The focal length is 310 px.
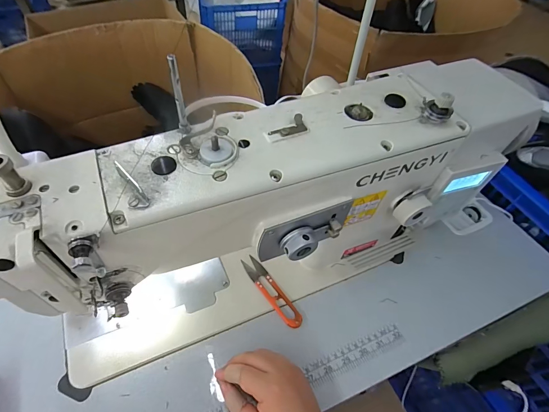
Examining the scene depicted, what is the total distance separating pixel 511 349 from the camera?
447mm

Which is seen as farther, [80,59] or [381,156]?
[80,59]

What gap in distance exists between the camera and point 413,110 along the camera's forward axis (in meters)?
0.328

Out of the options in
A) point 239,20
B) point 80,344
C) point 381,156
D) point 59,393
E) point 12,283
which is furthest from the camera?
point 239,20

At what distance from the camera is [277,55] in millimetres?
1642

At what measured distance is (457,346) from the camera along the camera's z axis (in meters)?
0.441

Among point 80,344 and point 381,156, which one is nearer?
point 381,156

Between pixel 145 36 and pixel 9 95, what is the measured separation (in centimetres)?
50.3

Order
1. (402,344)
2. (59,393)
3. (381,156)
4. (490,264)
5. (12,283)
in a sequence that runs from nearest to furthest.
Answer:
(12,283) < (381,156) < (59,393) < (402,344) < (490,264)

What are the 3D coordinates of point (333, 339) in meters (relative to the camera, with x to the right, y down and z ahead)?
(0.073, 0.170, 0.410)

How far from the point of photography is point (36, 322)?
0.375 metres

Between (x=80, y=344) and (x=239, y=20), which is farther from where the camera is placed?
(x=239, y=20)

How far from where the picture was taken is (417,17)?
168.2 cm

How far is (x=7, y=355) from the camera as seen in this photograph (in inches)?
13.86

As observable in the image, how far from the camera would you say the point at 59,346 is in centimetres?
36.5

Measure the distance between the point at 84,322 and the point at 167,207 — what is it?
0.874ft

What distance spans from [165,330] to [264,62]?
5.221ft

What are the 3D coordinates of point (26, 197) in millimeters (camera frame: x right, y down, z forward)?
(-190, -6, 222)

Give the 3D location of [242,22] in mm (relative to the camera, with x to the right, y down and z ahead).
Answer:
(-157, -877, 1490)

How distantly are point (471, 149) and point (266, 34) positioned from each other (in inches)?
57.60

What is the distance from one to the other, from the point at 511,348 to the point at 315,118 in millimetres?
409

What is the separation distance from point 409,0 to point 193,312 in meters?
1.841

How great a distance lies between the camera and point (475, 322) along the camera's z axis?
0.454 metres
